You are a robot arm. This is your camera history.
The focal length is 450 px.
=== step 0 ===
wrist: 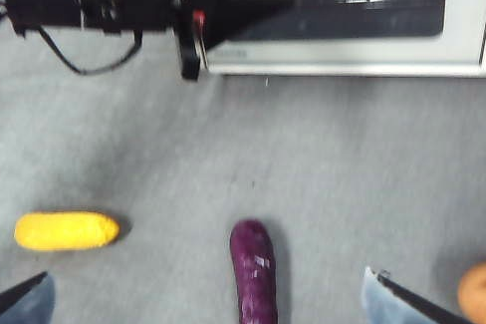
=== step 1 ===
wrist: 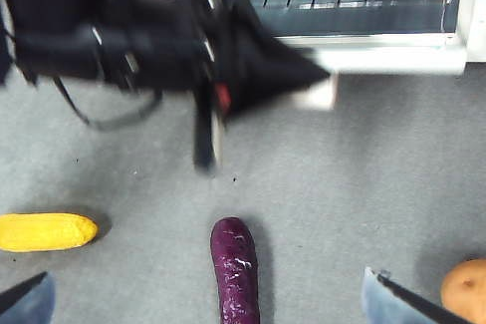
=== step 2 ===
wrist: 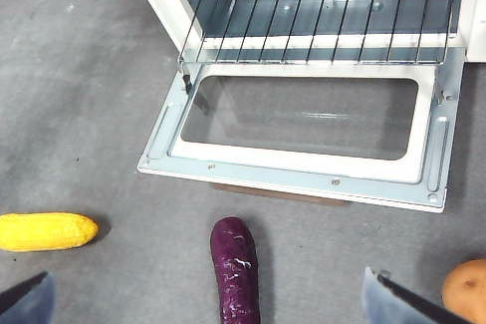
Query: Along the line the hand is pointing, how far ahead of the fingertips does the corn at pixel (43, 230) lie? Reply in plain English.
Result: Around 320 millimetres forward.
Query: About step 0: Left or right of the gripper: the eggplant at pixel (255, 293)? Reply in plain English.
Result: Right, no doubt.
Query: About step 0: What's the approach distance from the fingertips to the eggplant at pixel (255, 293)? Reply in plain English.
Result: About 218 millimetres, forward only.
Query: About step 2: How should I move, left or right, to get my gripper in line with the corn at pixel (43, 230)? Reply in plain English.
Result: Left for the corn at pixel (43, 230).
